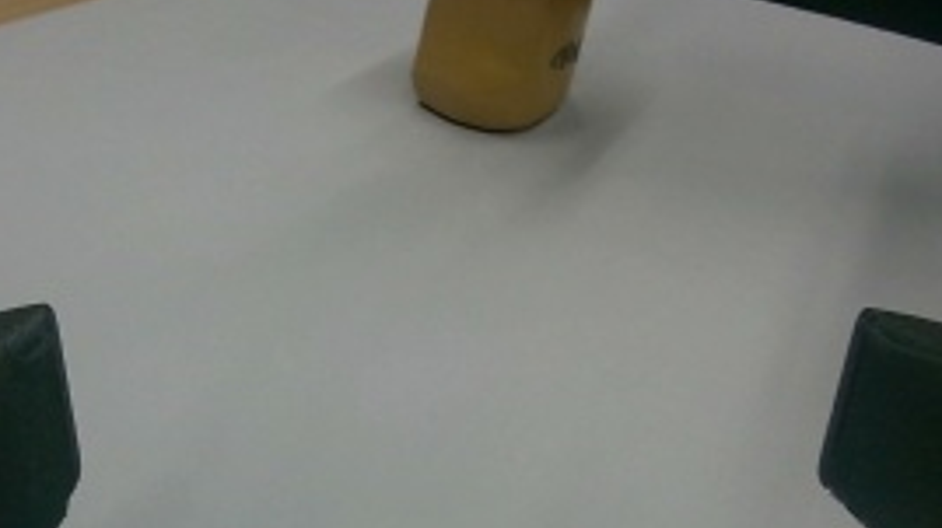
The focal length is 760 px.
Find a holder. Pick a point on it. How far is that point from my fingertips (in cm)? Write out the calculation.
Where the fingertips would meet: pixel (464, 407), depth ≈ 11.2 cm
Holder: pixel (502, 36), depth ≈ 32.1 cm
Forward = object depth - fingertip depth = 32.1 - 11.2 = 20.9 cm
Right of the fingertips ≈ 3.6 cm
Down from the fingertips ≈ -14.5 cm
Total distance = √(forward² + right² + down²) = √(20.9² + 3.6² + (-14.5)²) = 25.7 cm
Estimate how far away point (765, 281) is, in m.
0.280
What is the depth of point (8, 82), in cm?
35.6
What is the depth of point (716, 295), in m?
0.270
